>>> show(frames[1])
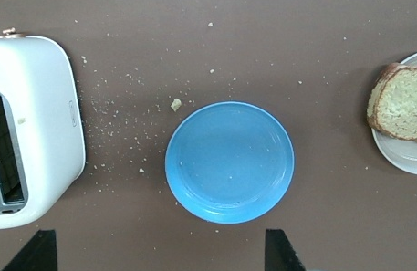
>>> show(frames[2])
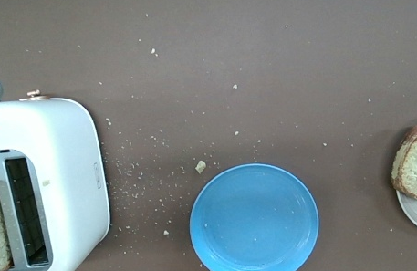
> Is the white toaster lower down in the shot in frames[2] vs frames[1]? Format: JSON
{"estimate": "yes"}
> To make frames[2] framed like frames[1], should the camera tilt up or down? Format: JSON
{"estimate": "down"}
